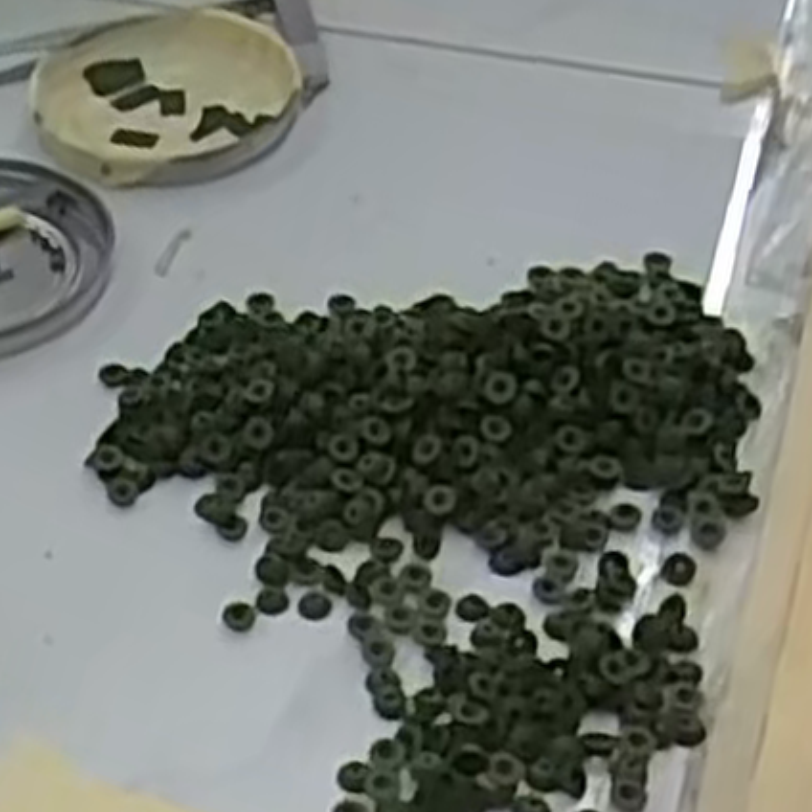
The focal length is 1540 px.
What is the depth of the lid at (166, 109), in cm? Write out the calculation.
Endpoints: (34, 128), (301, 74)
Actual size ≈ 8.2 cm
Size in the image = √((301 - 34)² + (128 - 74)²) = 272 px
Depth = focal length × actual size / size in the image = 1540 × 8.2 / 272 = 46.4 cm
